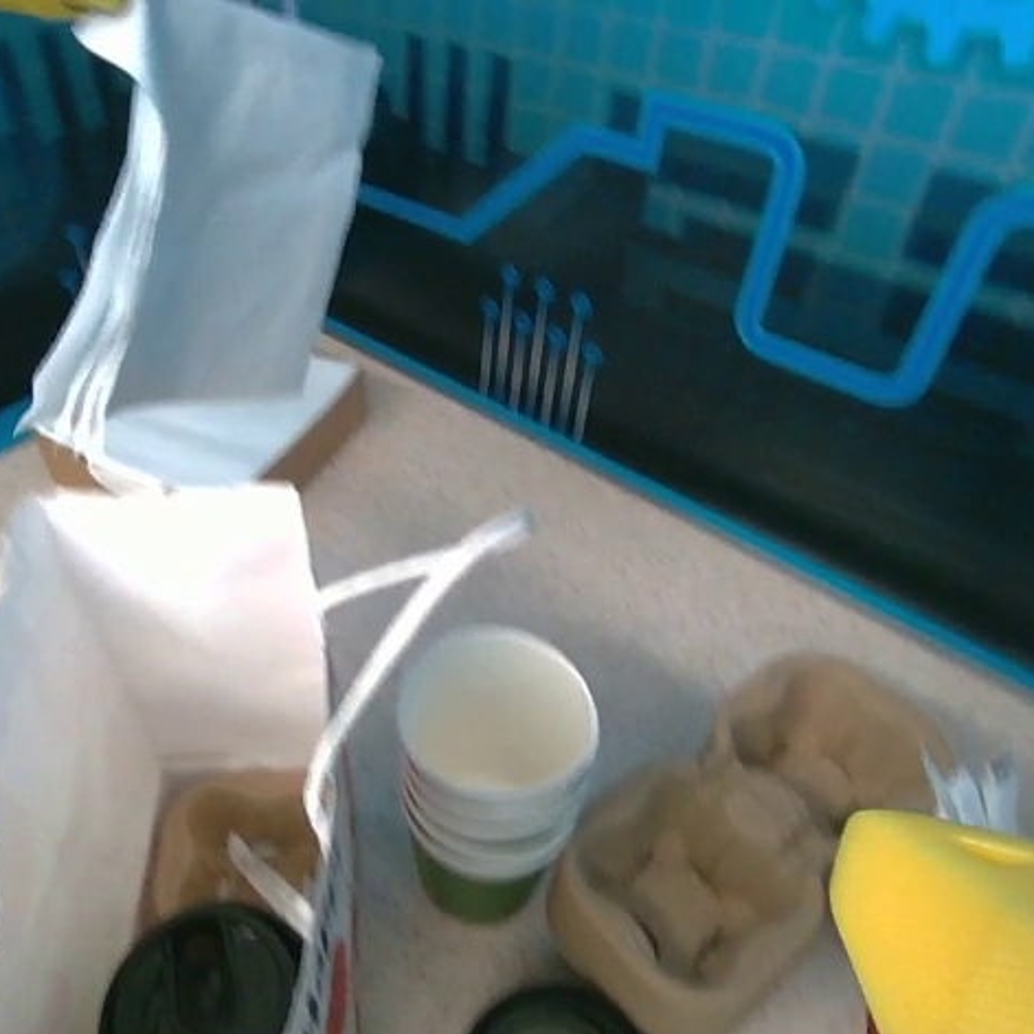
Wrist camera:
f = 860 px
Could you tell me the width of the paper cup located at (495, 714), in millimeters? 86 mm
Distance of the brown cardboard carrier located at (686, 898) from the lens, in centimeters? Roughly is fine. 42 cm
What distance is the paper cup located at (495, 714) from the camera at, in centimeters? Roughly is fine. 40 cm
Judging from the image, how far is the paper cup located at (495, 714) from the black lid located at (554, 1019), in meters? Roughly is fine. 0.14 m
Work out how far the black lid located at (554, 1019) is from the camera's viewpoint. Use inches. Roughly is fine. 15 in
